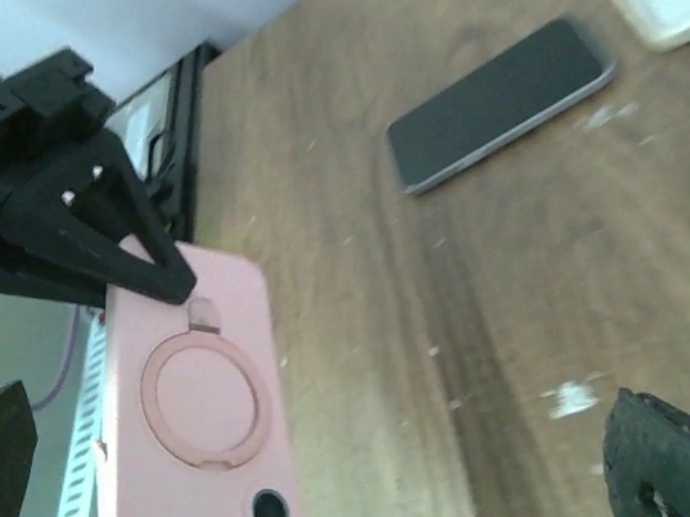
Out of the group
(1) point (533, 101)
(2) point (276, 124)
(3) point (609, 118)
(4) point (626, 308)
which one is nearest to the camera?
(4) point (626, 308)

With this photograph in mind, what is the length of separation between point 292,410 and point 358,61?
0.981ft

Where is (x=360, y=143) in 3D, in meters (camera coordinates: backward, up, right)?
(-0.457, 0.089, 0.012)

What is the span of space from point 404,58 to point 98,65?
0.456 metres

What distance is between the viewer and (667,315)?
27.9 centimetres

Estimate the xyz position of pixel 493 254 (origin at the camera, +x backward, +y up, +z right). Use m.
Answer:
(-0.345, 0.003, 0.084)

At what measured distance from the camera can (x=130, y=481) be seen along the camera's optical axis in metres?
0.199

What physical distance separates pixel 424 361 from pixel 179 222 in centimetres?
29.0

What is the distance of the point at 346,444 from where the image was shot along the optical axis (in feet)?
1.128

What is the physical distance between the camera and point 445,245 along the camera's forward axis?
0.367 meters

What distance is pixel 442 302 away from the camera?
1.151ft

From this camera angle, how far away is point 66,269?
0.773 feet

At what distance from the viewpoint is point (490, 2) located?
445mm

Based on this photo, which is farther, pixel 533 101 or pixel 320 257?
pixel 320 257

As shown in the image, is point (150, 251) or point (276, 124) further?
point (276, 124)

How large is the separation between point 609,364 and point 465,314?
8.0 centimetres

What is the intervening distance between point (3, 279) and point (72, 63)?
9.0 cm

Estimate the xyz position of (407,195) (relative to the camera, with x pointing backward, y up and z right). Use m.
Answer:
(-0.403, 0.043, 0.042)

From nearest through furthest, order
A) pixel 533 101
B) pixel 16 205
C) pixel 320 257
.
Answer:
pixel 16 205
pixel 533 101
pixel 320 257

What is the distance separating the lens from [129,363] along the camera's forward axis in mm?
223

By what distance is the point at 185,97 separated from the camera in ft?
2.163

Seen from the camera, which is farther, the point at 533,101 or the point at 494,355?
the point at 533,101

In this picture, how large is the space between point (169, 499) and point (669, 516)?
0.164 meters
